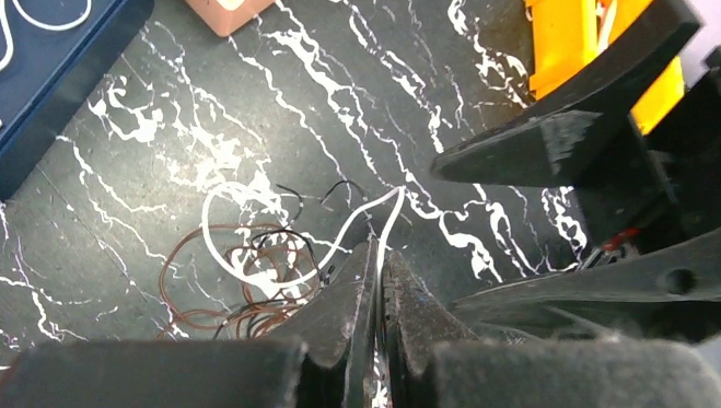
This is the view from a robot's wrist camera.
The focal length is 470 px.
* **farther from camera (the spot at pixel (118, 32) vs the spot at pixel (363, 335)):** the spot at pixel (118, 32)
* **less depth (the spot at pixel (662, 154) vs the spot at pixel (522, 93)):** the spot at pixel (662, 154)
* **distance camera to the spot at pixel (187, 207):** 324 mm
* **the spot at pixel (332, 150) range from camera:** 368 mm
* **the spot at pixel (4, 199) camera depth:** 285 mm
